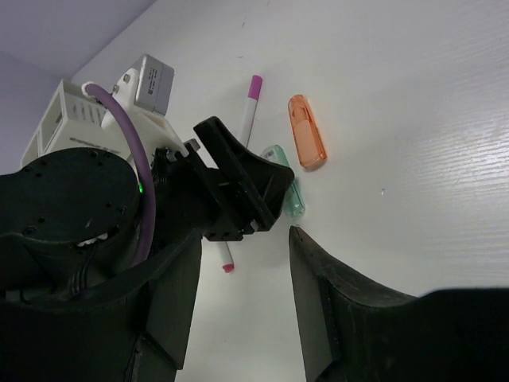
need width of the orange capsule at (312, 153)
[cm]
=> roughly 2.5 cm
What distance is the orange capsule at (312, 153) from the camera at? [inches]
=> Roughly 11.9 in.
